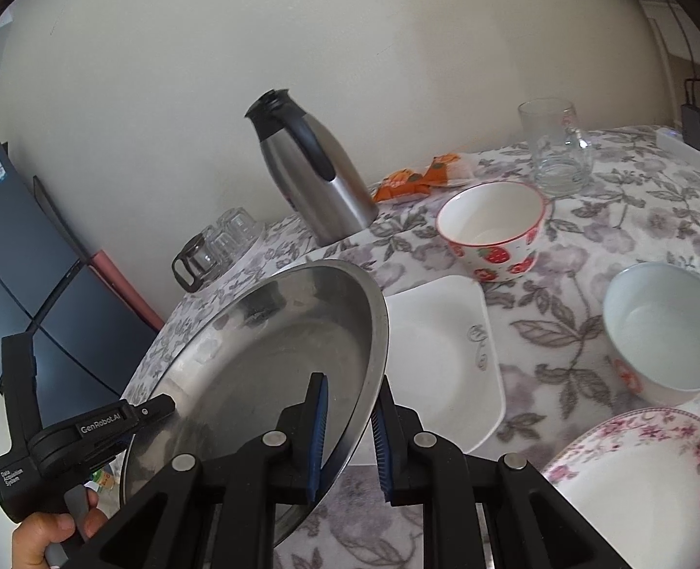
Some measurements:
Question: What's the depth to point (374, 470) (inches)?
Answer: ~7.8 inches.

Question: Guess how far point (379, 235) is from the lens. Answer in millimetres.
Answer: ~440 millimetres.

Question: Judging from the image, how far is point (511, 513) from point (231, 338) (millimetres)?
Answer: ~241 millimetres.

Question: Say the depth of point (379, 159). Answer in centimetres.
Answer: ~61.3 centimetres.

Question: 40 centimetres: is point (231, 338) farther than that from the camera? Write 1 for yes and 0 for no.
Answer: 0

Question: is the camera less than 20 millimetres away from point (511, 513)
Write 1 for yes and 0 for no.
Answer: 0

